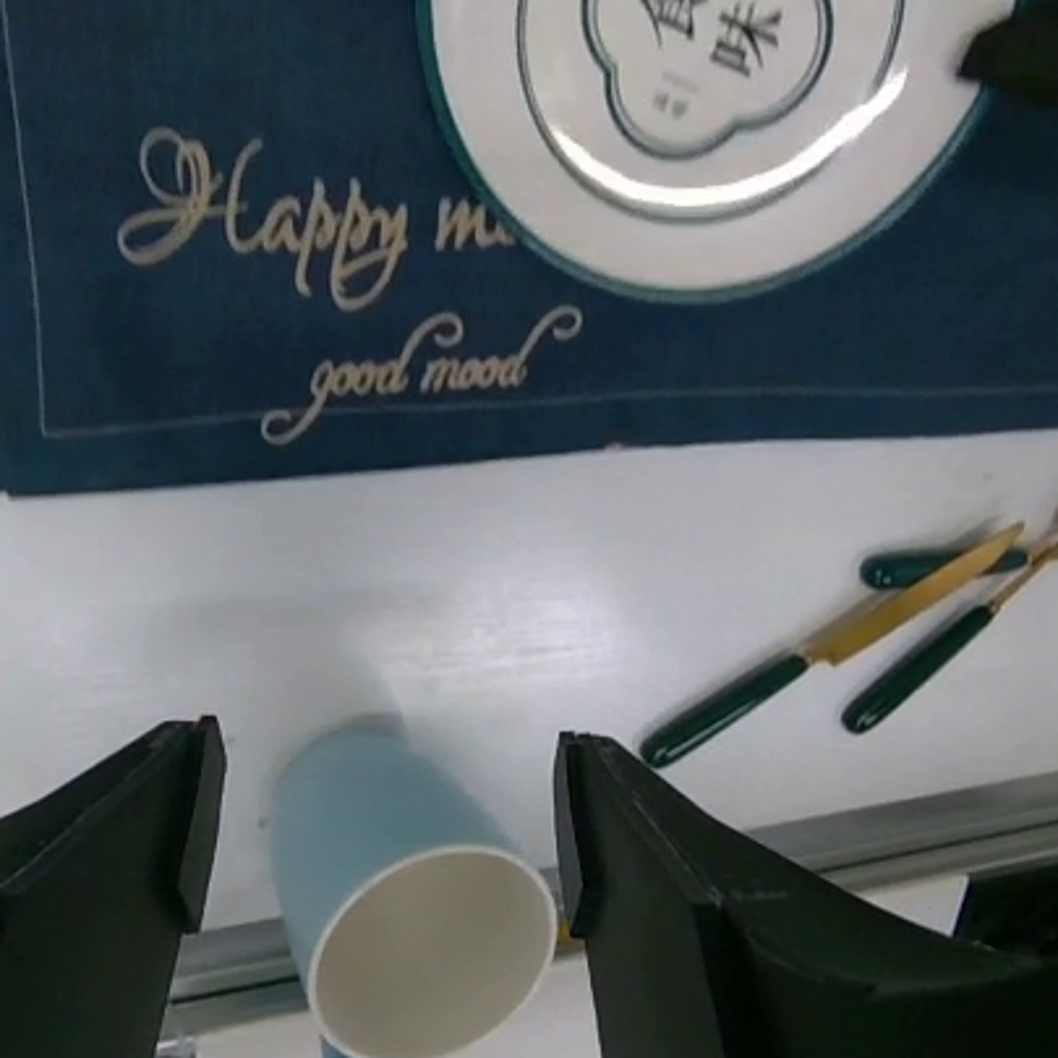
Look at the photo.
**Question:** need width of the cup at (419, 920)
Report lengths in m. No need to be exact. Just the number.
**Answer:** 0.08

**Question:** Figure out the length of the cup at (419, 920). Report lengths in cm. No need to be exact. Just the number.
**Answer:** 12

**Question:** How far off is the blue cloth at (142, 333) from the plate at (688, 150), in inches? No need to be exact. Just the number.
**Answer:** 8

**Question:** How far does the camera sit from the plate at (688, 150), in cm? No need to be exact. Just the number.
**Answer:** 35

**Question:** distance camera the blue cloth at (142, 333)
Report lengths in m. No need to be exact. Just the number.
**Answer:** 0.32

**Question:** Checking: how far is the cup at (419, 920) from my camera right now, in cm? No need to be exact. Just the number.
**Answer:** 36

